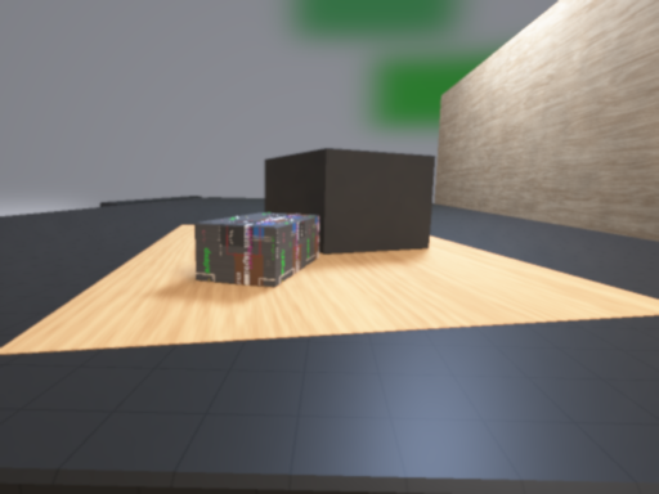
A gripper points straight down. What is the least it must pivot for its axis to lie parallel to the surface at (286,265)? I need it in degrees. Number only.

0

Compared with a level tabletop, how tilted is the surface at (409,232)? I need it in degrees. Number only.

90

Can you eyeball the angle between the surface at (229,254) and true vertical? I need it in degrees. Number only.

0

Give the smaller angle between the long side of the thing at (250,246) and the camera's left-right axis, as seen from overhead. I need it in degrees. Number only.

77

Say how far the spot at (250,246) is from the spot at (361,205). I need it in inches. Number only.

6

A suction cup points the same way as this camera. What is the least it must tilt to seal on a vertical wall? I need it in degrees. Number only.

9

